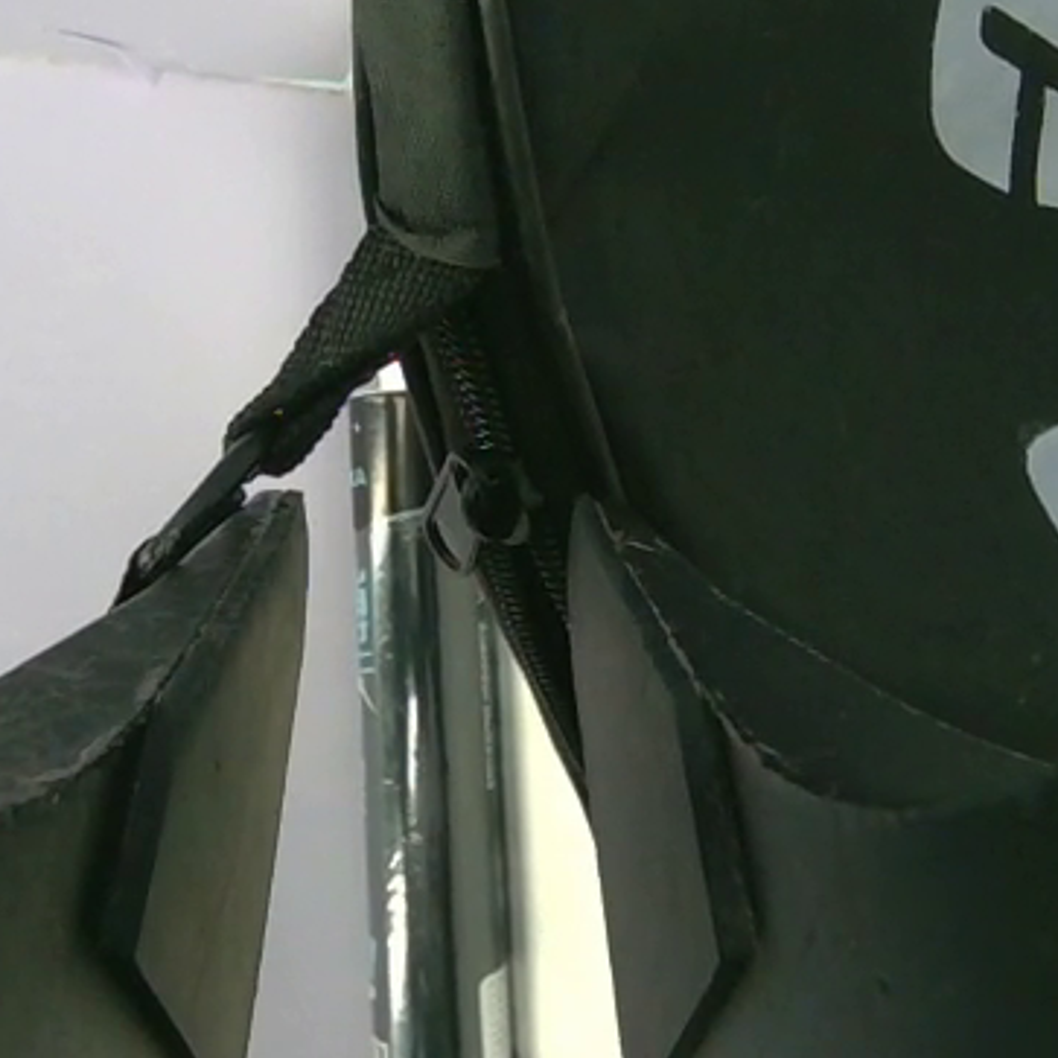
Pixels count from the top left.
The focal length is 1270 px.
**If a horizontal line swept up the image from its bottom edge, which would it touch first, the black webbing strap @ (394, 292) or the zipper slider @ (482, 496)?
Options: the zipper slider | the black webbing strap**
the zipper slider

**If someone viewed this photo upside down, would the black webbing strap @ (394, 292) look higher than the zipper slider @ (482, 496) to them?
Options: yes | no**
no

